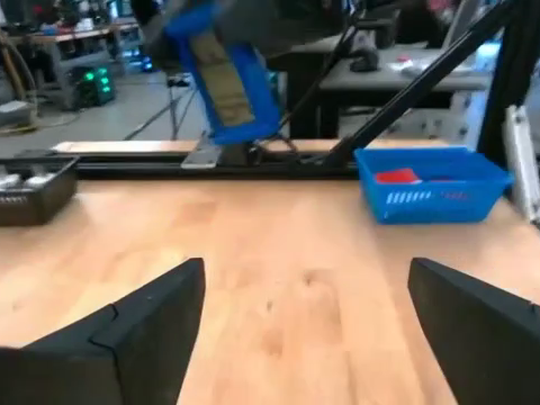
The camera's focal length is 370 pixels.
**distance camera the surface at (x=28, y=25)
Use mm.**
About 3768 millimetres from the camera.

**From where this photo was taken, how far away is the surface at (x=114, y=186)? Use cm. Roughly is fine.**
The depth is 53 centimetres.

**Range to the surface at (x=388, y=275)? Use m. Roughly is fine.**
Approximately 0.34 metres.

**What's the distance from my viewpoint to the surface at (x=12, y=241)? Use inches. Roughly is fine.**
It's 16 inches away.

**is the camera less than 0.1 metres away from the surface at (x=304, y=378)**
no

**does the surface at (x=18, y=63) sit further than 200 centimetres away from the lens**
yes

